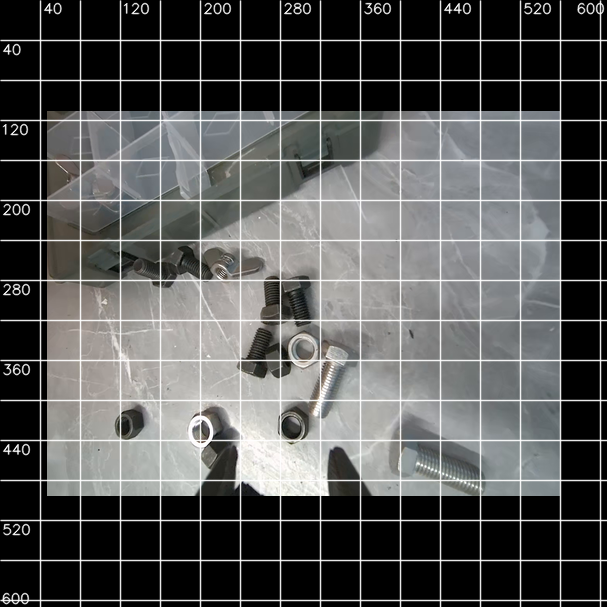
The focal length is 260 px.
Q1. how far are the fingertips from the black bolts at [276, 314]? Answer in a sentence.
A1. Distance is 0.108 m.

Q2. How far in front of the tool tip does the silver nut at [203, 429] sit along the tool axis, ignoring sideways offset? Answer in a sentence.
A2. The silver nut at [203, 429] is 0.092 m ahead.

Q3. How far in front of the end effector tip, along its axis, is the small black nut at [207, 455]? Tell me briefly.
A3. Around 0.068 m forward.

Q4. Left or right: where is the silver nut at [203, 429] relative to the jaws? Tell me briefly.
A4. Left, judging by the image.

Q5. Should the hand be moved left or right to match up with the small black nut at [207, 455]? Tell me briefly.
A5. Left.

